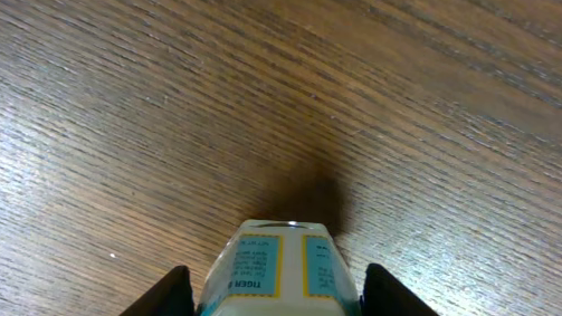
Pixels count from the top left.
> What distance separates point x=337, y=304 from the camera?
76 mm.
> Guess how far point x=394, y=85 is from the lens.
89 mm.
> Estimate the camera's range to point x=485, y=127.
92 mm.
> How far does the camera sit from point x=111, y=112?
95 mm.
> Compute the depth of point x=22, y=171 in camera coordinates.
103 mm.
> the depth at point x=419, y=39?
84 mm.
